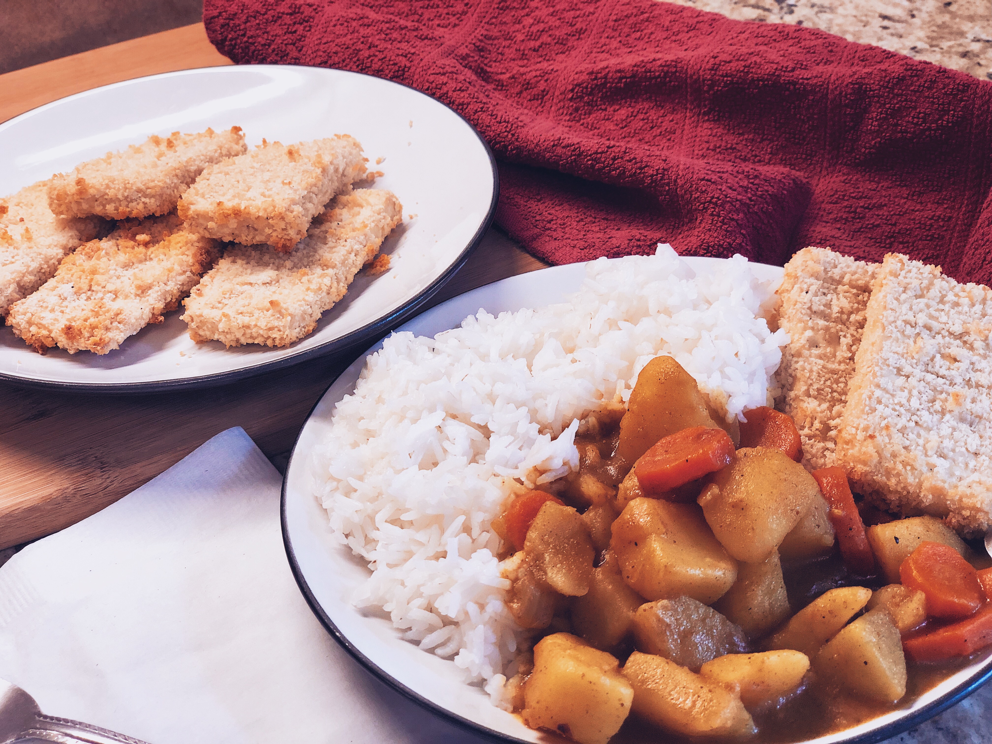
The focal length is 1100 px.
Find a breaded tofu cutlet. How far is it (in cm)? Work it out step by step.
Pixel: (820, 342)
Opposite edges: (811, 467), (828, 249)
Size in pixels = √((828 − 811)² + (467 − 249)²) = 219 px
Physical size ≈ 7.5 cm
Distance = focal length × physical size ÷ size in pixels = 1100 × 7.5 ÷ 219 = 37.7 cm
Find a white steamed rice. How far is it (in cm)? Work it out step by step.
Pixel: (515, 428)
Opposite edges: (356, 595), (741, 258)
Size in pixels = √((741 − 356)² + (595 − 258)²) = 512 px
Physical size ≈ 16.7 cm
Distance = focal length × physical size ÷ size in pixels = 1100 × 16.7 ÷ 512 = 35.9 cm
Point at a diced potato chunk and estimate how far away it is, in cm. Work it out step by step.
Pixel: (671, 551)
Opposite edges: (616, 520), (729, 586)
Size in pixels = √((729 − 616)² + (586 − 520)²) = 131 px
Physical size ≈ 3.6 cm
Distance = focal length × physical size ÷ size in pixels = 1100 × 3.6 ÷ 131 = 30.2 cm
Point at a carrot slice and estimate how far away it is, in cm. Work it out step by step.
Pixel: (846, 521)
Opposite edges: (826, 467), (866, 575)
Size in pixels = √((866 − 826)² + (575 − 467)²) = 115 px
Physical size ≈ 3.4 cm
Distance = focal length × physical size ÷ size in pixels = 1100 × 3.4 ÷ 115 = 32.5 cm
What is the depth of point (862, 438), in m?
0.334
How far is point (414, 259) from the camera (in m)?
0.443
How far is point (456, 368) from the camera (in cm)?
37.4
